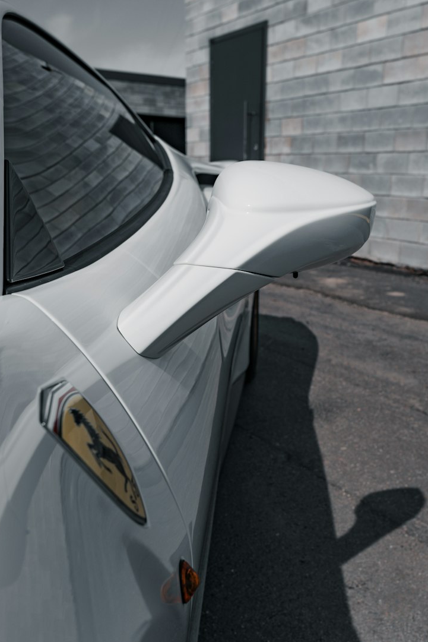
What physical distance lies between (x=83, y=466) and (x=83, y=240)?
64 centimetres

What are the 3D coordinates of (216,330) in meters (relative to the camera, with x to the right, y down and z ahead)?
(0.01, 0.02, 1.44)

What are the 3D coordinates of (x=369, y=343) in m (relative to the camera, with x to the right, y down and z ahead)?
(1.07, 0.16, 4.18)

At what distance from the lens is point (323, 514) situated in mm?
2149

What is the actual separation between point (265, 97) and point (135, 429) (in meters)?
8.99

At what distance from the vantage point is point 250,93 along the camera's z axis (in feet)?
31.0

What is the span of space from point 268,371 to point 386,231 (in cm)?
421

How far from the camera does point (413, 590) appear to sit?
1742 millimetres

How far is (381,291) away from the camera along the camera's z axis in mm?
5924

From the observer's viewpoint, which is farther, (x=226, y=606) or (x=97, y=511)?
(x=226, y=606)

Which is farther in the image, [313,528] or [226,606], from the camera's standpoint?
[313,528]

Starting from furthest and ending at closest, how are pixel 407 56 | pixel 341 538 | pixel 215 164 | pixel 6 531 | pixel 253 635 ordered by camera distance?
1. pixel 407 56
2. pixel 215 164
3. pixel 341 538
4. pixel 253 635
5. pixel 6 531

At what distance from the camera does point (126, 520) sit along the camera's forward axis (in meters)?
0.69

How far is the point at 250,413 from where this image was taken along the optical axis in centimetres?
304

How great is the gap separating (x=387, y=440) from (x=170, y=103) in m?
21.5

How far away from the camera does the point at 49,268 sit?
1052 millimetres

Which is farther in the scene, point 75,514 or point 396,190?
point 396,190

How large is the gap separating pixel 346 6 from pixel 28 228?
24.8 ft

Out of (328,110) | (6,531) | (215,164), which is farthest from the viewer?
(328,110)

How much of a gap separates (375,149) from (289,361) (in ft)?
14.2

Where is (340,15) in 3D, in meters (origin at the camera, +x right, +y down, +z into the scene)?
(1.53, -3.67, 7.57)

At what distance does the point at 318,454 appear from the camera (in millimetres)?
2609

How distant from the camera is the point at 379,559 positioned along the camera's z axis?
6.20ft
